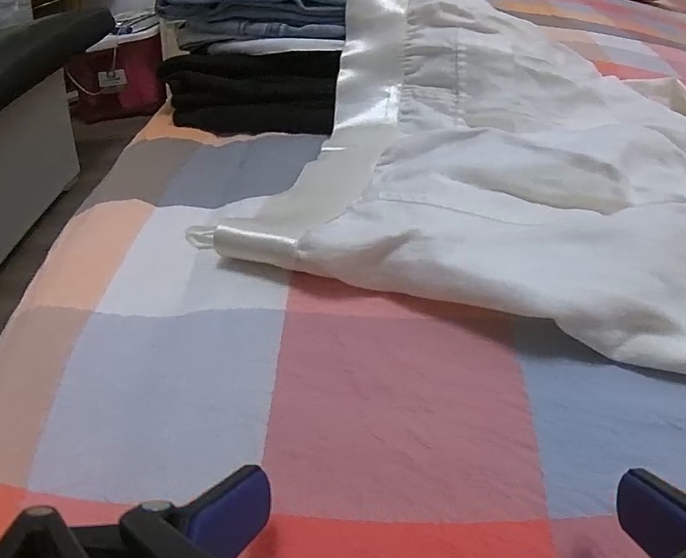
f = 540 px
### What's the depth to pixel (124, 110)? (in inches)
Somewhere near 58.5in.

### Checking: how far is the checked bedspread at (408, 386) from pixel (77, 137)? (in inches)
My estimate is 60.6in.

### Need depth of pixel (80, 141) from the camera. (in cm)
Somewhere near 139.9cm.

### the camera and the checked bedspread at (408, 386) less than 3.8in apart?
No.

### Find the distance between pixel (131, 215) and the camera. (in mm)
About 314mm from the camera.

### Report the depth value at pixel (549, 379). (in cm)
20.4cm, roughly.

